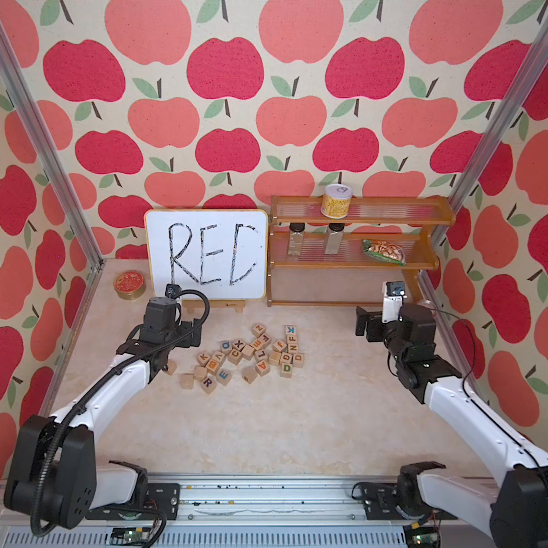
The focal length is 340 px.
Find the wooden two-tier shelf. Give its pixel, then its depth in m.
(379, 254), 0.972 m
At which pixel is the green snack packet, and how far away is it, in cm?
(393, 253), 96.2 cm
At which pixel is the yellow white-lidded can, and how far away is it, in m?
(334, 207), 0.903 m
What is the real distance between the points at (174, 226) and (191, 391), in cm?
45.8
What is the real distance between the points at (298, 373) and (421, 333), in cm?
39.7
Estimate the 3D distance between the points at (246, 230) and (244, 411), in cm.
49.3
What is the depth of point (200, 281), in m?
1.026
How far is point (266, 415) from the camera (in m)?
0.884
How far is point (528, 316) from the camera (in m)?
0.800
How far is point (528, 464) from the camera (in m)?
0.426
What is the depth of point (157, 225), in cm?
95.8
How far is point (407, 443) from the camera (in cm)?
84.5
